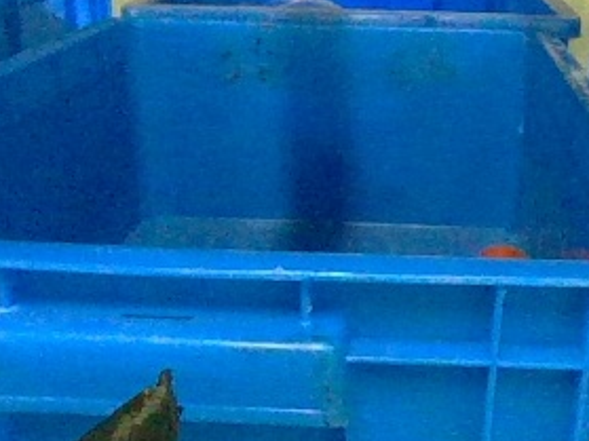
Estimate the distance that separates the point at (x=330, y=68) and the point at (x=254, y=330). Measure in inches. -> Straight line: 16.8 in.
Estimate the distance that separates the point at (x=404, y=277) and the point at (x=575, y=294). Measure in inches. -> Straight line: 1.8 in.
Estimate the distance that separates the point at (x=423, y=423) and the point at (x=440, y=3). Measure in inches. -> Straight line: 35.3 in.
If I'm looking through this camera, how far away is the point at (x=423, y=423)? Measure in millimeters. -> It's 245 mm away.
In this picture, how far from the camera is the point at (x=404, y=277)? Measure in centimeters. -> Depth: 22.3 cm.
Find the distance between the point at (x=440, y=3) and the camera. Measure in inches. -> It's roughly 41.9 in from the lens.
